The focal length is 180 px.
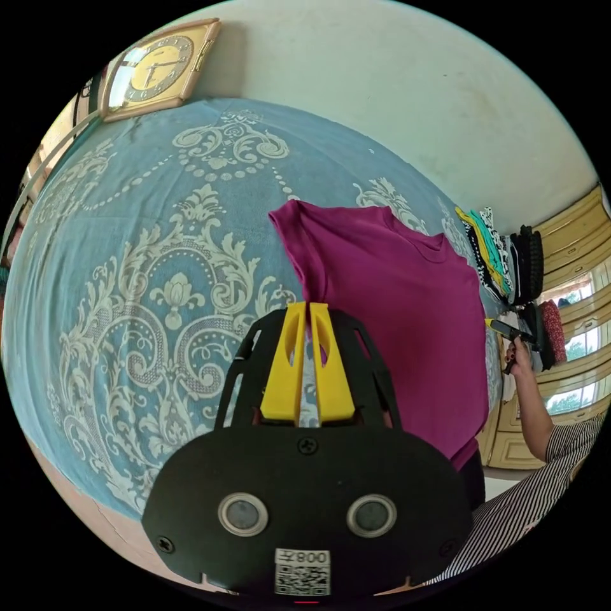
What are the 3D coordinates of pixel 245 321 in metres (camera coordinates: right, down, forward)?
(-0.062, 0.009, 0.172)

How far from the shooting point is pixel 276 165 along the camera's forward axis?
23.6 centimetres

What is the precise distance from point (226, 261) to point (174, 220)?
92 millimetres

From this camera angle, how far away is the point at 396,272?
27.9cm

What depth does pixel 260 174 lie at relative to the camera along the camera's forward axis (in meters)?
0.22

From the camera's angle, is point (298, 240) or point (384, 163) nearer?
point (298, 240)

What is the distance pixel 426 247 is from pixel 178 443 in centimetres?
50.7

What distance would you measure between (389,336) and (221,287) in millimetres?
231

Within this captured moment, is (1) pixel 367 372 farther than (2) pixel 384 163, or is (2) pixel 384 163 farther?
(2) pixel 384 163

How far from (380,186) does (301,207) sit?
244mm

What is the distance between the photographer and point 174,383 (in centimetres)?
13.1

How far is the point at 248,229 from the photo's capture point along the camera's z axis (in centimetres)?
19.5

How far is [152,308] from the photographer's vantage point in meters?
0.14

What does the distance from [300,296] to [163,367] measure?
0.16m

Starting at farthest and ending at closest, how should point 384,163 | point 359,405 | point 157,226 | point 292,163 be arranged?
point 384,163 > point 292,163 > point 157,226 > point 359,405

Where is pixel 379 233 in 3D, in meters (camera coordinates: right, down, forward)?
(0.114, -0.125, 0.257)

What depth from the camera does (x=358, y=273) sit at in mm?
253

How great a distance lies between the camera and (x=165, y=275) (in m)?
0.15

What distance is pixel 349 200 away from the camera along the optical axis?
10.84 inches

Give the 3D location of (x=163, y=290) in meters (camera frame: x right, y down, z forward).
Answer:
(-0.147, -0.021, 0.147)

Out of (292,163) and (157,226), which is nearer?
(157,226)

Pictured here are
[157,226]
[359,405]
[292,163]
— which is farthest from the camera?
[292,163]

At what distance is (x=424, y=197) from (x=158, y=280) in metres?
0.69
